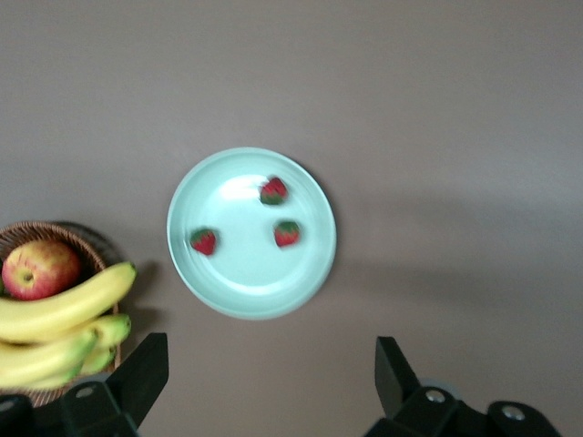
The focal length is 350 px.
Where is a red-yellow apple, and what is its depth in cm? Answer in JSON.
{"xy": [38, 269], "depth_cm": 39.4}
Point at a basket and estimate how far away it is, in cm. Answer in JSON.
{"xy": [36, 231], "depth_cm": 43.1}
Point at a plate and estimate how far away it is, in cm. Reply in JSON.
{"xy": [247, 263], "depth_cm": 43.4}
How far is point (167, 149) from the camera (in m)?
0.433
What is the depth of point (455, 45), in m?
0.383
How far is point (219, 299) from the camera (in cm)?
42.8
